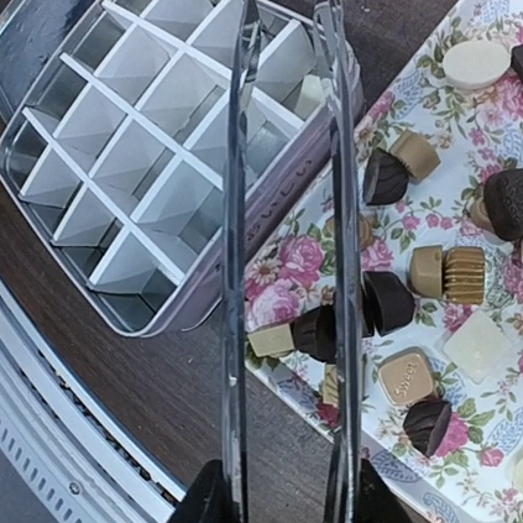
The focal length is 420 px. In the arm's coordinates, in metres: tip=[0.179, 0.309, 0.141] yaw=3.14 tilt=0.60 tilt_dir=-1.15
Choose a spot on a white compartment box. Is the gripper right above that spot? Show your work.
White compartment box: pixel (111, 156)
Going straight down, the gripper lands at: (352, 384)
Gap right in the picture ≈ -0.121 m
Gap up in the picture ≈ 0.124 m
Picture right, in the arm's axes = (cos(yaw), sin(yaw)) = (cos(3.14), sin(3.14)) = (-1.000, 0.002)
Picture up, in the arm's axes = (-sin(yaw), cos(yaw)) = (-0.002, -1.000)
Move = gap right · picture right + gap up · picture up = -0.121 · (-1.000, 0.002) + 0.124 · (-0.002, -1.000) = (0.121, -0.124) m
Goal = tip + move = (0.179, 0.309) + (0.121, -0.124) = (0.300, 0.185) m
Length of the move = √(0.121² + (-0.124)²) = 0.173 m
Lined up (within 0.02 m)? 0.173 ≥ 0.02, so no
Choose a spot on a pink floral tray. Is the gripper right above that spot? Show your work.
Pink floral tray: pixel (488, 131)
Going straight down, the gripper lands at: (352, 384)
Gap right in the picture ≈ 0.081 m
Gap up in the picture ≈ 0.130 m
Picture right, in the arm's axes = (cos(yaw), sin(yaw)) = (cos(3.14), sin(3.14)) = (-1.000, 0.002)
Picture up, in the arm's axes = (-sin(yaw), cos(yaw)) = (-0.002, -1.000)
Move = gap right · picture right + gap up · picture up = 0.081 · (-1.000, 0.002) + 0.130 · (-0.002, -1.000) = (-0.081, -0.130) m
Goal = tip + move = (0.179, 0.309) + (-0.081, -0.130) = (0.098, 0.179) m
Length of the move = √((-0.081)² + (-0.130)²) = 0.153 m
Lined up (within 0.02 m)? 0.153 ≥ 0.02, so no
